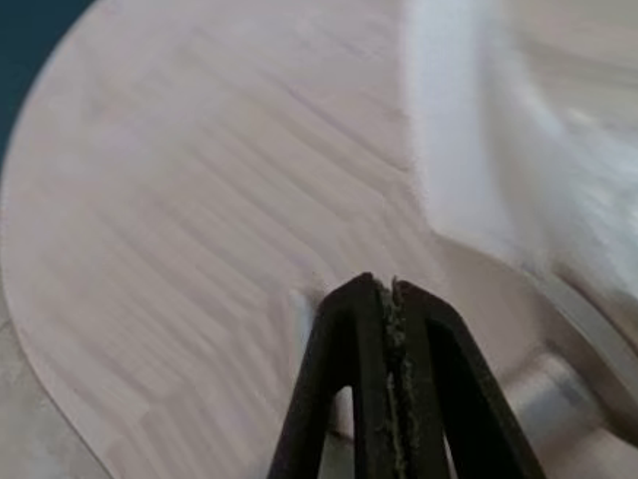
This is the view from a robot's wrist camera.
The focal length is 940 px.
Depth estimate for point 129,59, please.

48.0 centimetres

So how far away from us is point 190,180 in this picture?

44.7 centimetres

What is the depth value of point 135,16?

48.8 centimetres

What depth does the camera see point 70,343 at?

43.0 centimetres

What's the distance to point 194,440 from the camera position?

39.6 centimetres

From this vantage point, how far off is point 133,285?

43.4 centimetres

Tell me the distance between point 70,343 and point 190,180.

9.5 centimetres

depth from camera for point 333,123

43.8 centimetres

